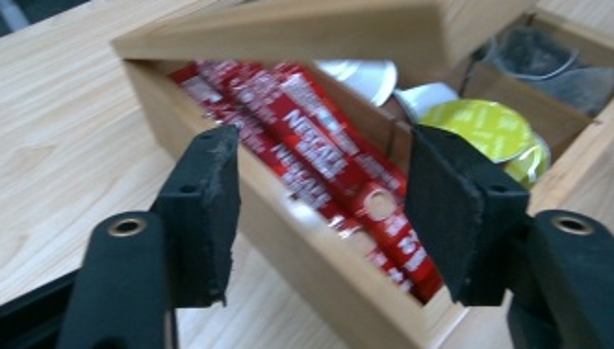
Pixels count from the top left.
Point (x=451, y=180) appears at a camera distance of 8.4 cm.
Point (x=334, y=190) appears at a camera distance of 19.8 cm.
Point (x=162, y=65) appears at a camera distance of 24.8 cm.
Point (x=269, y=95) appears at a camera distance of 20.8 cm.
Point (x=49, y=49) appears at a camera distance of 37.2 cm.
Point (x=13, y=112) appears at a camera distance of 31.9 cm.
